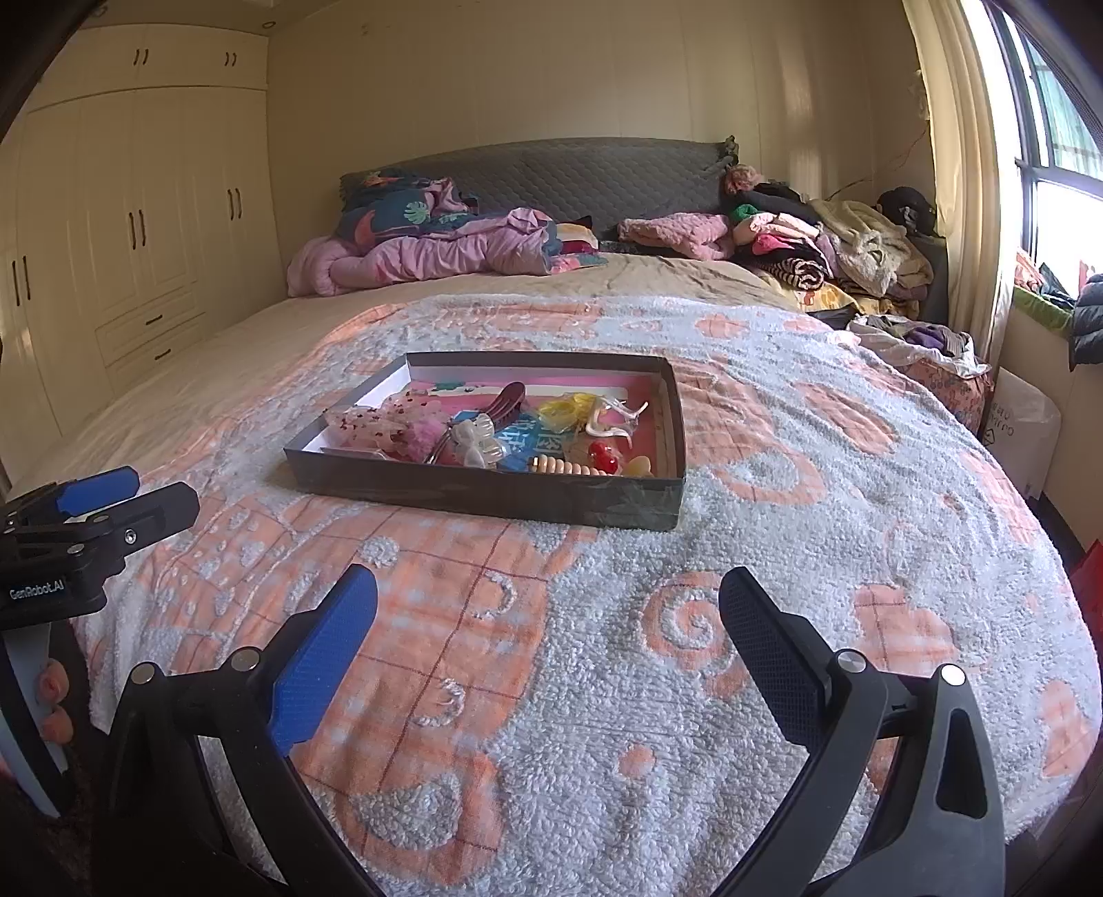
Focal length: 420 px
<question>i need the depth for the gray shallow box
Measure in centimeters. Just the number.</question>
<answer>24.8</answer>
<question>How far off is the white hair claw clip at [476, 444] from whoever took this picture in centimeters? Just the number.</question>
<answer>30.6</answer>
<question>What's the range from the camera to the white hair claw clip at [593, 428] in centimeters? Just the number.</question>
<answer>31.2</answer>
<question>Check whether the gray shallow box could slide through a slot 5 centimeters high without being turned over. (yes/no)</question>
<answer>yes</answer>
